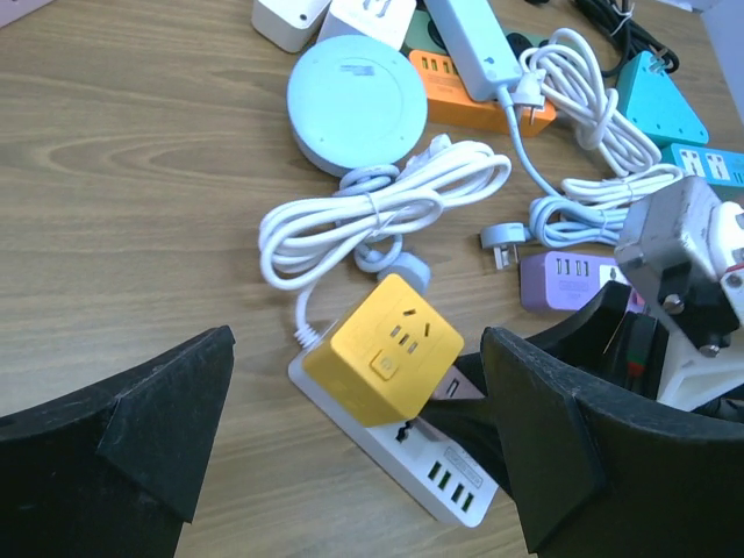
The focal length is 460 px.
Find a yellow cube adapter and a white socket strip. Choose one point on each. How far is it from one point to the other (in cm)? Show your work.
Yellow cube adapter: pixel (380, 363), depth ≈ 22.9 cm
White socket strip: pixel (424, 462), depth ≈ 28.6 cm
Difference across the image ≈ 7.8 cm
Depth difference = 28.6 - 22.9 = 5.7 cm
Straight-line distance = √(difference across the image² + depth difference²) = √(7.8² + 5.7²) = 9.7 cm
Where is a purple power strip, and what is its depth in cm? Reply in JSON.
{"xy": [562, 281], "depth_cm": 37.9}
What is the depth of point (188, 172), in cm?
31.3
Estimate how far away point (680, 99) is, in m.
0.546
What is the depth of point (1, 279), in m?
0.254
